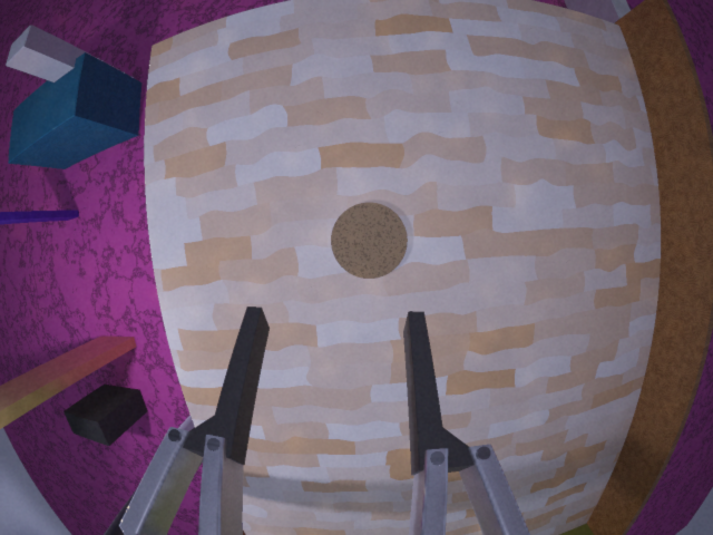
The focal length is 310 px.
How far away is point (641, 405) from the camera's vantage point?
1.327 ft

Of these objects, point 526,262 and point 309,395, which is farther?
point 309,395

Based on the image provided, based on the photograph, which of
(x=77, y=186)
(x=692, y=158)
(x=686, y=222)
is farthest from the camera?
(x=77, y=186)

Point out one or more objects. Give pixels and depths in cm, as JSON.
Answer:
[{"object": "coaster", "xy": [369, 240], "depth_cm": 39.3}]

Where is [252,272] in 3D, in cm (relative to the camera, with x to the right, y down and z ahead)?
(-14.2, 0.7, 41.0)

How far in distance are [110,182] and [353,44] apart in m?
1.392

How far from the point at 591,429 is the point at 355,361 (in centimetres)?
49.2

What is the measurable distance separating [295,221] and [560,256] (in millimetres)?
380

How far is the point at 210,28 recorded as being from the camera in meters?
0.359

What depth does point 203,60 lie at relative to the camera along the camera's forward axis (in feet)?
1.207

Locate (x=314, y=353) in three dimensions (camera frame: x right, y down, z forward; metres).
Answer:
(-0.058, 0.121, 0.423)

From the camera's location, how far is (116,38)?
3.303 feet

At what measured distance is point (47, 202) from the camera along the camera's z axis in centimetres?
115.2

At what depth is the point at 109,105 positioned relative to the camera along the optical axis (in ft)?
2.831

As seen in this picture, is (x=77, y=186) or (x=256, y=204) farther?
(x=77, y=186)

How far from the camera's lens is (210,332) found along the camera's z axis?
426mm

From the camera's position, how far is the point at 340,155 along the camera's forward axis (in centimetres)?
38.3

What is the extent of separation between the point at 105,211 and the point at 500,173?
160.2cm
